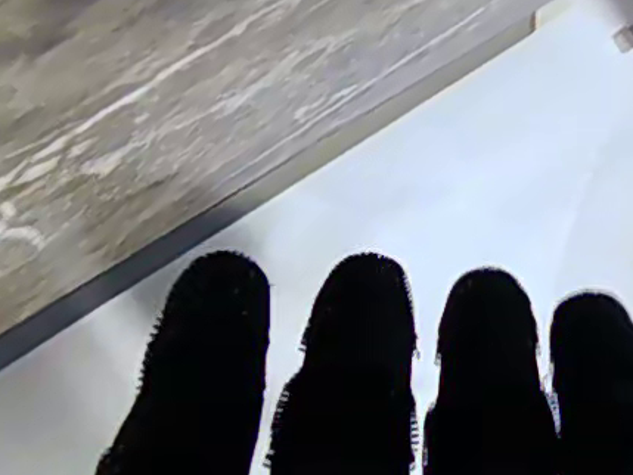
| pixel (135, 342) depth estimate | 55.2 cm |
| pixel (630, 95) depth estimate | 65.1 cm |
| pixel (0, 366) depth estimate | 52.4 cm |
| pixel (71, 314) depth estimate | 53.2 cm |
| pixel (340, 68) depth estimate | 37.4 cm |
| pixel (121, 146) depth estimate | 30.3 cm |
